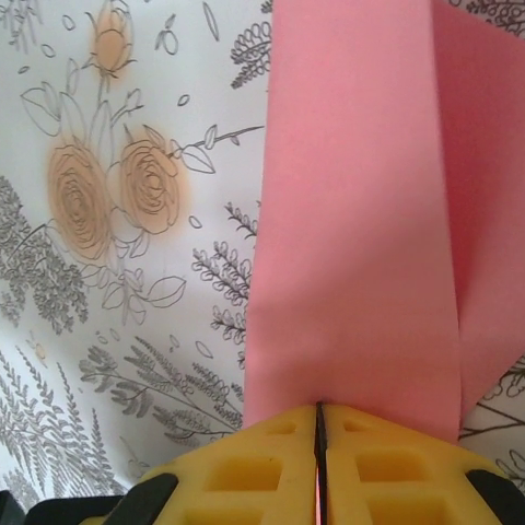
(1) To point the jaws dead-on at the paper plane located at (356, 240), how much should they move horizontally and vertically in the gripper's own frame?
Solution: The gripper should go 0.7 cm right and 4.1 cm up.
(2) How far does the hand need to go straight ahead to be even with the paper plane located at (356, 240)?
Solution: It's 0.5 cm.
